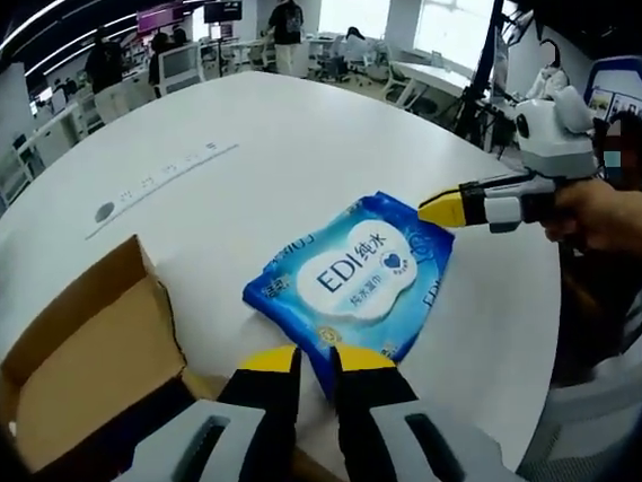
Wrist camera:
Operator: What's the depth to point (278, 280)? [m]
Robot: 0.174
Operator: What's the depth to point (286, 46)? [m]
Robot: 2.554
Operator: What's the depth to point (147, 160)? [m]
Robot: 0.329
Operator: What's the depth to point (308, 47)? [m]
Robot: 2.982
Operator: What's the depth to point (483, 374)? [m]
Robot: 0.160
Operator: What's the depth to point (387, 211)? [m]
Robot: 0.229
